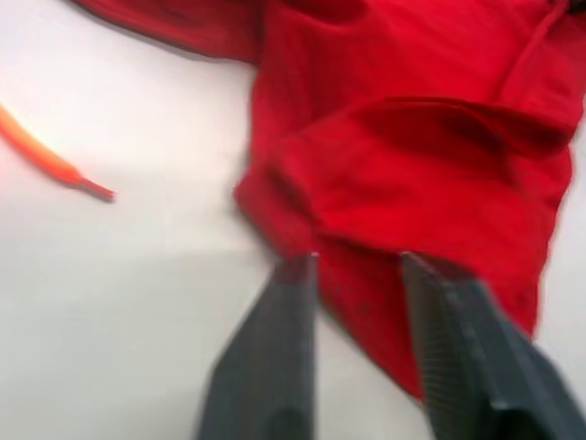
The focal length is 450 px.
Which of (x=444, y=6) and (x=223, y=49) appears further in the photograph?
(x=444, y=6)

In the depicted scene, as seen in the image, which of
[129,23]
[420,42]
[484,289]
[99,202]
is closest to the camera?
[484,289]

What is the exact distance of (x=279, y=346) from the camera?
0.06 meters

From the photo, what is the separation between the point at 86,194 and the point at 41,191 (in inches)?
0.48

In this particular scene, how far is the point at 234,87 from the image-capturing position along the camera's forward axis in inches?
7.53

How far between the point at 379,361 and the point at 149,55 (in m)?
0.15

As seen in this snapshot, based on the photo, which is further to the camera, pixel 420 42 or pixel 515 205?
pixel 420 42

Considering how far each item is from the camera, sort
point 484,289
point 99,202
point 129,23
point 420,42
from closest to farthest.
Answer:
point 484,289 → point 99,202 → point 129,23 → point 420,42

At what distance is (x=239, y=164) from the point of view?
0.17 metres

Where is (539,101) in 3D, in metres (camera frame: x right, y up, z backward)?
(0.142, 0.068, -0.252)

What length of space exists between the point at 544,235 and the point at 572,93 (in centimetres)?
13.9

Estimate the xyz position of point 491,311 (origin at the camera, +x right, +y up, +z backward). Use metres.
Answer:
(0.030, -0.014, -0.067)

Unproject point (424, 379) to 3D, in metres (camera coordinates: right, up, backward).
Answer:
(0.023, -0.029, -0.079)

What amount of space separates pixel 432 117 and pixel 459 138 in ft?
0.06

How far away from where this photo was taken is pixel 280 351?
63 millimetres

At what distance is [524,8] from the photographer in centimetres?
30.5

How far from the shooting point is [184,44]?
191 mm

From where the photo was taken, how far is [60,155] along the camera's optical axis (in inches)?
5.72

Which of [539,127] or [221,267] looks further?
[539,127]

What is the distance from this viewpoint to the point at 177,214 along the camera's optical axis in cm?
14.8

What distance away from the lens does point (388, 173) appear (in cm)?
16.8

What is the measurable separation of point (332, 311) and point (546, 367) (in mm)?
87

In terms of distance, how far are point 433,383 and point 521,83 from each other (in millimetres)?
230
